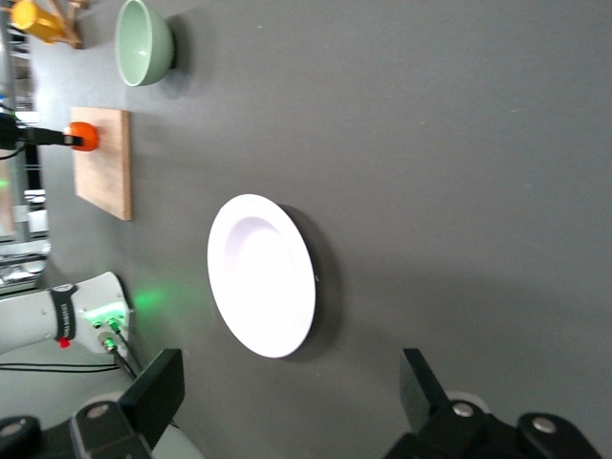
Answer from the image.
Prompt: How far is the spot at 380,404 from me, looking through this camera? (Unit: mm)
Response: 421 mm

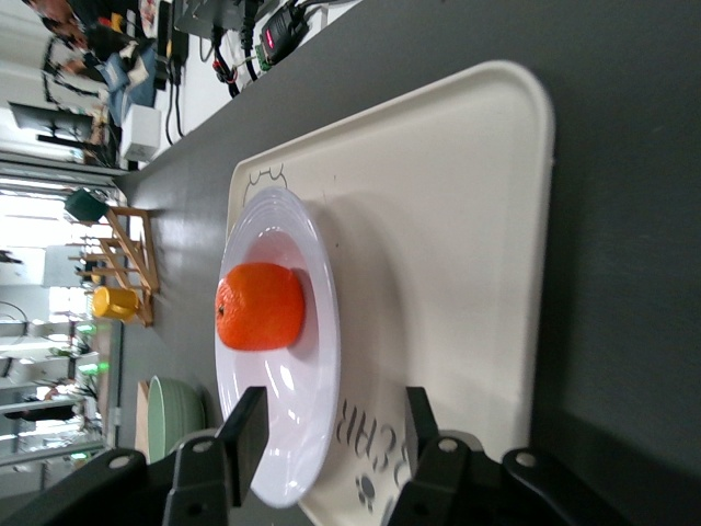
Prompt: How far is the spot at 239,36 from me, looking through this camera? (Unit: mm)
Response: 491 mm

